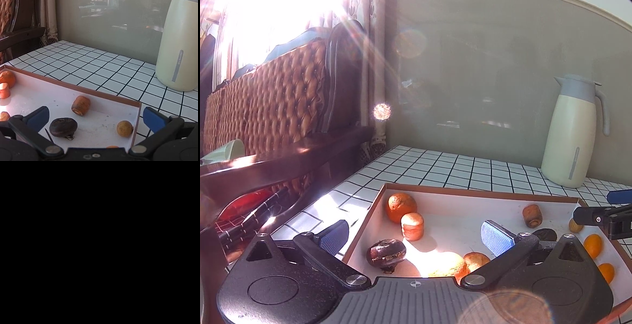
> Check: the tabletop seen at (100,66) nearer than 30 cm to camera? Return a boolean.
False
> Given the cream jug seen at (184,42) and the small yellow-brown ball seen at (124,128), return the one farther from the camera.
The cream jug
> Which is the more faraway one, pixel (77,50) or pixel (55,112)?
Pixel (77,50)
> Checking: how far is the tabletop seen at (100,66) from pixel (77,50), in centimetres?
14.8 cm
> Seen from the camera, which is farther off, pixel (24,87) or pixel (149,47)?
Pixel (149,47)
